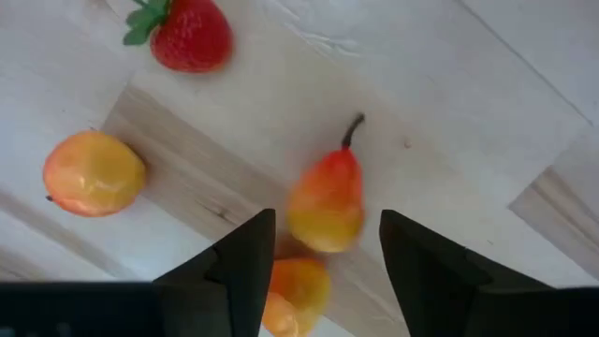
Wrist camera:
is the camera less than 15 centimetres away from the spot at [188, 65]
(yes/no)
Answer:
yes
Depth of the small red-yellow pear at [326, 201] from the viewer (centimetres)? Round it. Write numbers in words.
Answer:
eleven centimetres
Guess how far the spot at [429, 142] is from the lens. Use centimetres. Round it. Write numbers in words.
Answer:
twelve centimetres
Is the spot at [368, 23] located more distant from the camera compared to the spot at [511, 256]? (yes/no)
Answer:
no
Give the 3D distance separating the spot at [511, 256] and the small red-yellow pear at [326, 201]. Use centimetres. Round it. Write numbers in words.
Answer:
nine centimetres
